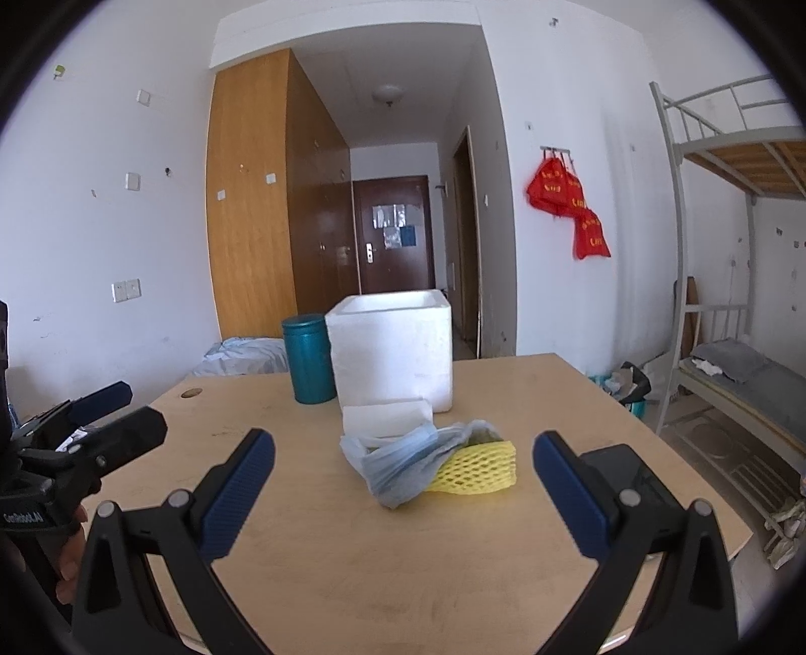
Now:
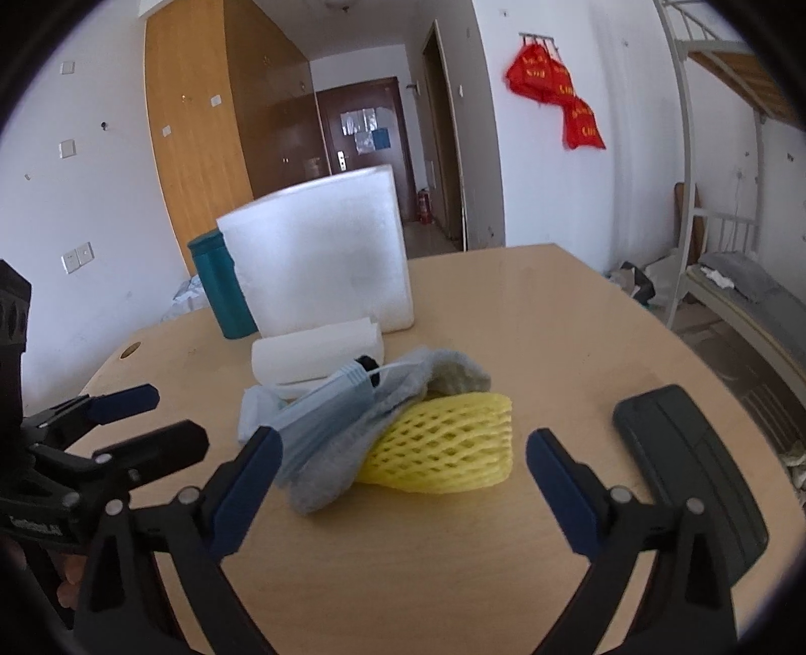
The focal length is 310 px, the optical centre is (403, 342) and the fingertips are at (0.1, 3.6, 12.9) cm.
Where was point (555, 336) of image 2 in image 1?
[548, 421]
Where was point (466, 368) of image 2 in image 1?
[490, 431]
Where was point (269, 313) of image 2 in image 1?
[353, 390]
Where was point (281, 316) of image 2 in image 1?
[361, 392]
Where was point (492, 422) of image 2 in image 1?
[506, 457]
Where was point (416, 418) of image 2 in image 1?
[464, 453]
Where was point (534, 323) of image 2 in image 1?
[534, 412]
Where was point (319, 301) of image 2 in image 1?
[391, 385]
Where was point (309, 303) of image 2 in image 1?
[384, 386]
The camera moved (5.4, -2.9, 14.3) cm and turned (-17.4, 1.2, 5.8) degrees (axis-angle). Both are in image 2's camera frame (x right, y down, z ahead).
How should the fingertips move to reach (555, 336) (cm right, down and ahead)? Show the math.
In image 1: (548, 421)
Lens distortion: too large to triangulate
Depth ≈ 27.6 cm
Right of the camera ≈ 14.8 cm
Down from the camera ≈ -0.6 cm
Offset = (right, down, depth) − fingertips = (14.8, -0.6, 27.6) − (0.1, 3.6, 12.9) = (14.7, -4.2, 14.7) cm
Between the fingers? no
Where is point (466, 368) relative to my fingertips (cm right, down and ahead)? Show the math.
In image 1: (490, 431)
Lens distortion: too large to triangulate
Depth ≈ 19.7 cm
Right of the camera = (x − centre x) × depth ÷ focal length = (466 − 403) × 19.7 ÷ 310 = 4.0 cm
Down from the camera = (y − centre y) × depth ÷ focal length = (368 − 342) × 19.7 ÷ 310 = 1.7 cm
Offset = (right, down, depth) − fingertips = (4.0, 1.7, 19.7) − (0.1, 3.6, 12.9) = (3.9, -1.9, 6.8) cm
Between the fingers? no
